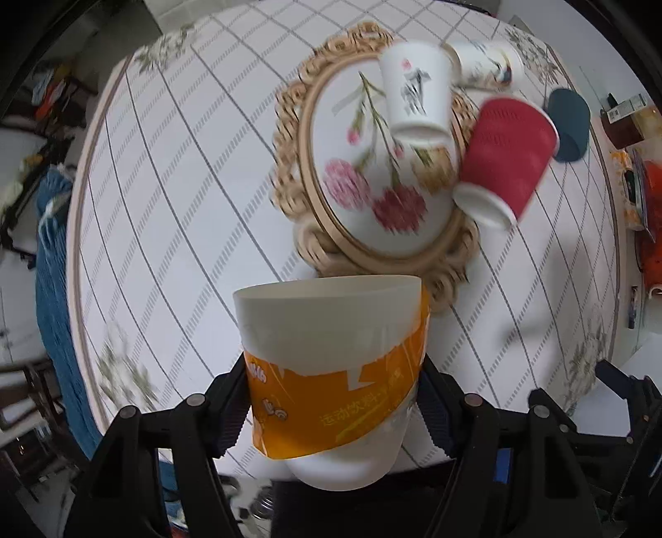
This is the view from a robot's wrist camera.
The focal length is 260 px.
**Question:** Between the surface at (x=495, y=208) and the orange label @ (x=310, y=410), which is at greater depth? Answer in a sentence.
**Answer:** I think the surface at (x=495, y=208).

**Question:** i need the depth for the surface at (x=509, y=429)
No need to be exact. Answer in a sentence.
**Answer:** Its depth is about 2 inches.

**Question:** what depth is the surface at (x=360, y=238) at
No need to be exact. Answer in a sentence.
**Answer:** Its depth is about 9 inches.

**Question:** Tell me the distance from the viewpoint to the surface at (x=128, y=274). No need to be exact. Tell me briefly.
**Answer:** 9 inches or so.

**Question:** Estimate how far from the lens the surface at (x=345, y=243) is. No need to be exact. Tell me briefly.
**Answer:** Somewhere near 9 inches.

